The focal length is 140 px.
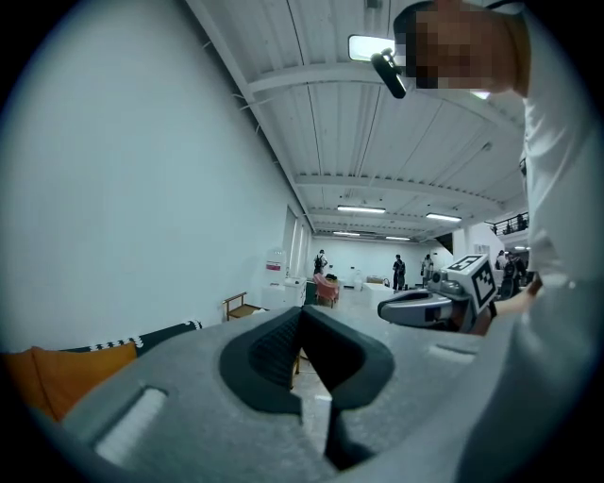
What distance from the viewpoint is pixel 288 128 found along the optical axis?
162.3cm

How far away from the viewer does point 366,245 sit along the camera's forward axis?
190.92 inches

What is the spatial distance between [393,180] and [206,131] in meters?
2.938

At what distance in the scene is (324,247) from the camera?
5143 millimetres

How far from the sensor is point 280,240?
9.061 feet

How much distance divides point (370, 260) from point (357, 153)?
12.751 ft

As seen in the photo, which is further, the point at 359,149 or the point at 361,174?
the point at 361,174

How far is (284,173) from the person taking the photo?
104.46 inches

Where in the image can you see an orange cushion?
(67, 374)

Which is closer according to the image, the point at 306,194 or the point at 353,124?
the point at 353,124

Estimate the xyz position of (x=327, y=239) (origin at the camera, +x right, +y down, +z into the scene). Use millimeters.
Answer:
(991, -34, 5128)

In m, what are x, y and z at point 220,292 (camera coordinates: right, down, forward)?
(-0.759, 0.502, 1.207)

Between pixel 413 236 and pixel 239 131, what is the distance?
5.685 metres

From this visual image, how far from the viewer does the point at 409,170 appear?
6.542 feet

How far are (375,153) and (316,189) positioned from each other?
1.565 metres

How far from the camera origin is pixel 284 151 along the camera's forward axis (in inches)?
78.78

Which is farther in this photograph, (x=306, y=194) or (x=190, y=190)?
(x=306, y=194)

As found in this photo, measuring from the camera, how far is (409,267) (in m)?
4.486
